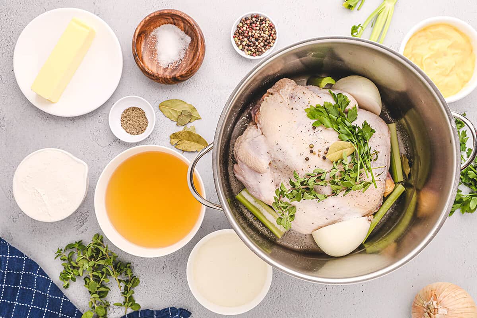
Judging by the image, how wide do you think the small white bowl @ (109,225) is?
15.5 centimeters
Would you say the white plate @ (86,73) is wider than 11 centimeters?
Yes
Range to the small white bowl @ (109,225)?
85.3 centimeters
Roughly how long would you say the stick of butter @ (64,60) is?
12.0 centimeters
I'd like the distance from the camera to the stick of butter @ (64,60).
85.7 centimeters
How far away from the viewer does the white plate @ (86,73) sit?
88.2 centimeters
